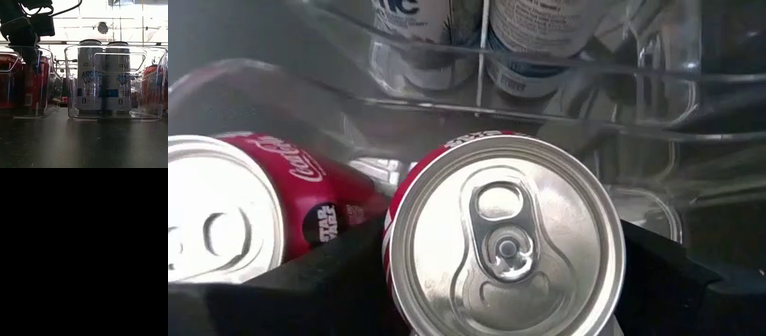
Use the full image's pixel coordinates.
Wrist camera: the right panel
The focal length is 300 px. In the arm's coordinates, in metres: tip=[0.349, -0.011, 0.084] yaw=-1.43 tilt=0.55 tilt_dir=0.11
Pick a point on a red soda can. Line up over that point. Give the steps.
Red soda can: pixel (504, 246)
Spot straight below the gripper: (497, 224)
Offset right in the image ≈ -0.002 m
Offset up in the image ≈ -0.007 m
Image right, in the arm's axes = (cos(yaw), sin(yaw)) = (cos(-1.43), sin(-1.43)) = (0.140, -0.990)
Image up, in the arm's axes = (-sin(yaw), cos(yaw)) = (0.990, 0.140)
Move = offset right × image right + offset up × image up = -0.002 × (0.140, -0.990) + (-0.007) × (0.990, 0.140) = (-0.007, 0.001) m
Goal = tip + move = (0.349, -0.011) + (-0.007, 0.001) = (0.342, -0.010) m
Distance to move = √((-0.007)² + 0.001²) = 0.007 m
Lined up to begin with (within 0.02 m)? 0.007 < 0.02, so yes
